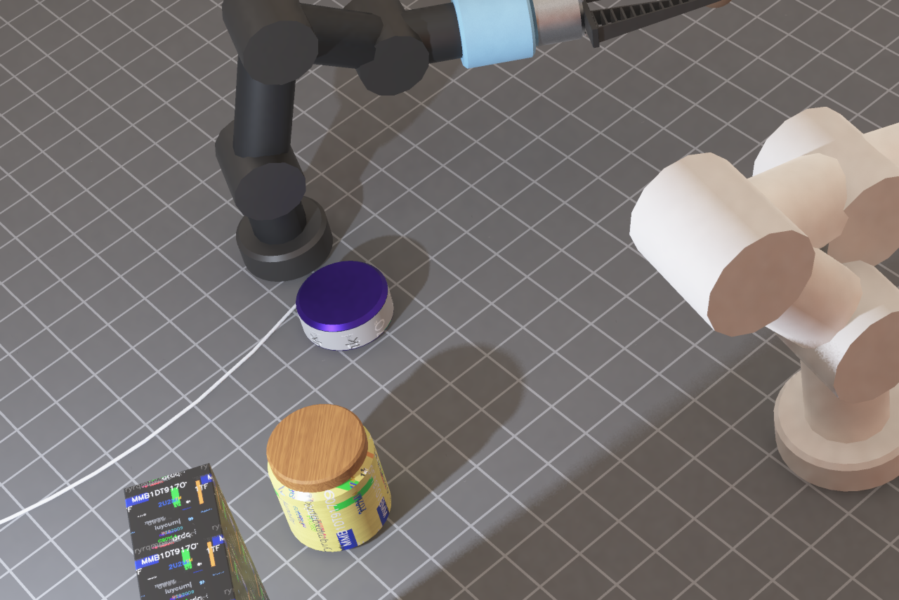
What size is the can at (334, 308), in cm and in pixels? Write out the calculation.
True size ≈ 8.3 cm
Opposite edges: (300, 320), (389, 290)
Apparent size = √((389 − 300)² + (320 − 290)²) = 94 px
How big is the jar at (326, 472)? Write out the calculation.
True size ≈ 12.1 cm
Opposite edges: (301, 409), (356, 546)
Apparent size = √((356 − 301)² + (546 − 409)²) = 148 px
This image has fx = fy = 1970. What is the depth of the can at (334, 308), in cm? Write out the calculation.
Depth = focal length × true size ÷ apparent size = 1970 × 8.3 ÷ 94 = 173.9 cm
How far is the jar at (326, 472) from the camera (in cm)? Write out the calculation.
Depth = focal length × true size ÷ apparent size = 1970 × 12.1 ÷ 148 = 161.1 cm
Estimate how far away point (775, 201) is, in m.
1.377
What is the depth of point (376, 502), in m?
1.602
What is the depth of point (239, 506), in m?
1.672
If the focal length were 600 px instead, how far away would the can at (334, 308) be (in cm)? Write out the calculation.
Depth = focal length × true size ÷ apparent size = 600 × 8.3 ÷ 94 = 53.0 cm
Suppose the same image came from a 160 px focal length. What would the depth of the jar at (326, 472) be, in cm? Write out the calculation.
Depth = focal length × true size ÷ apparent size = 160 × 12.1 ÷ 148 = 13.1 cm
